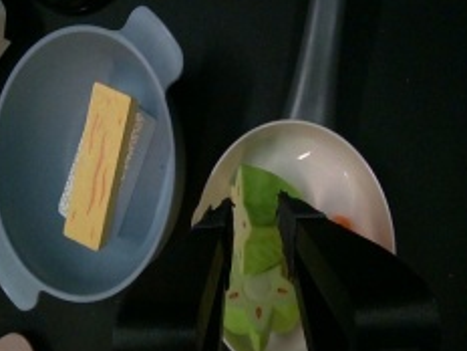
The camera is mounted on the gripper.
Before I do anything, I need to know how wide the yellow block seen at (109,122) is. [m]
0.028

